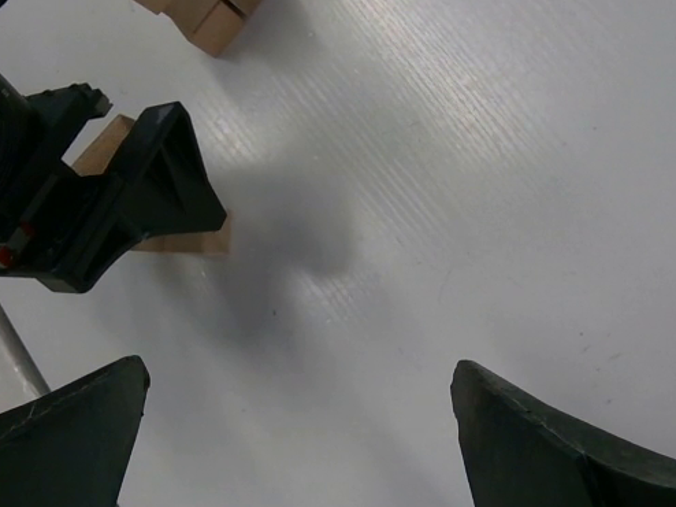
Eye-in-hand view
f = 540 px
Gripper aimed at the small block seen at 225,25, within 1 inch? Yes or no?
no
